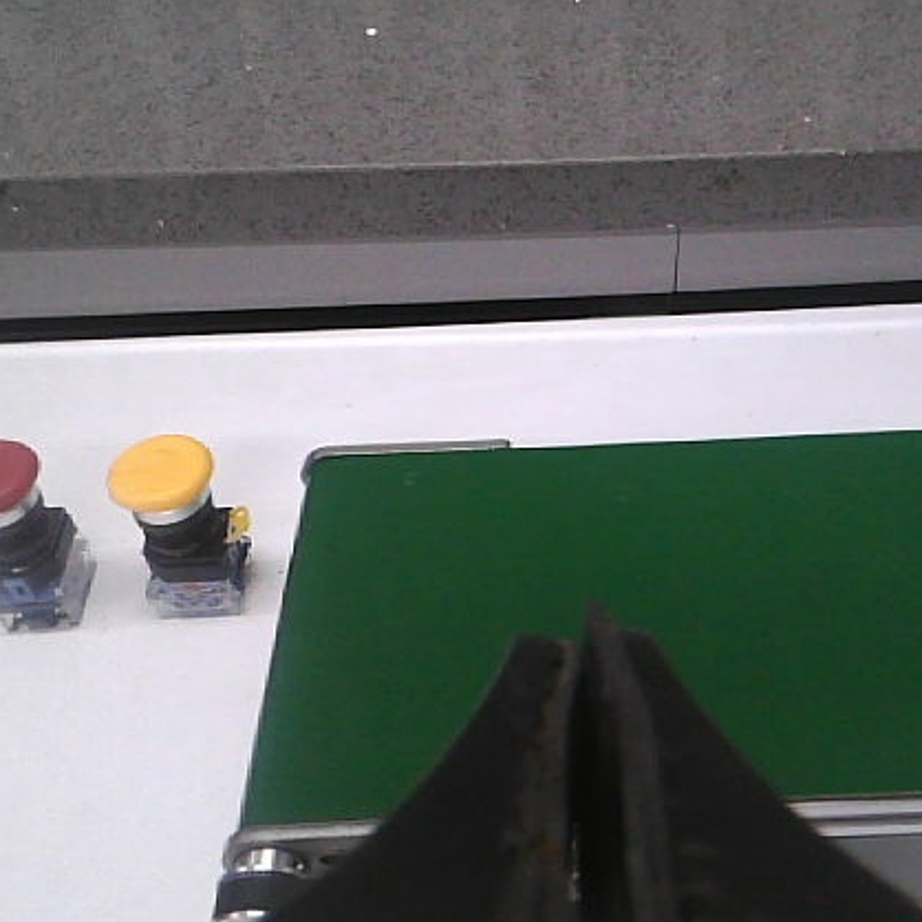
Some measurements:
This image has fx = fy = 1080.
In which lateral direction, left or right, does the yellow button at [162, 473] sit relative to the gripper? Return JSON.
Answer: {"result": "left"}
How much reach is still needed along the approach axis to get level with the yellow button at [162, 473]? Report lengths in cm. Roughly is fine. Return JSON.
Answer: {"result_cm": 28}
